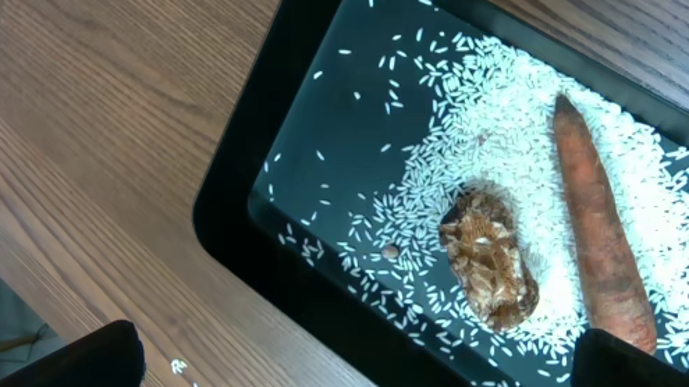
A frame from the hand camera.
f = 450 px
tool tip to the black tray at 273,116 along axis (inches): 7.1
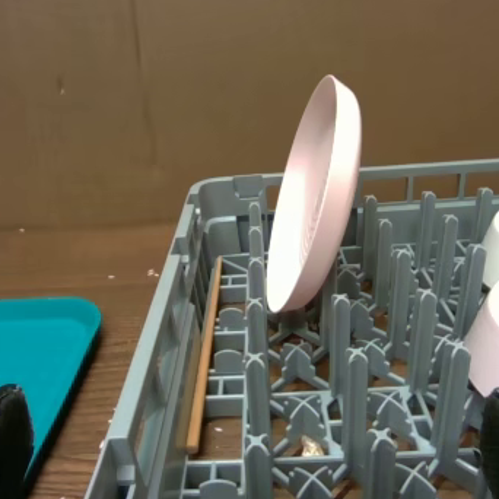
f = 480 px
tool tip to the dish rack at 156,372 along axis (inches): 4.9
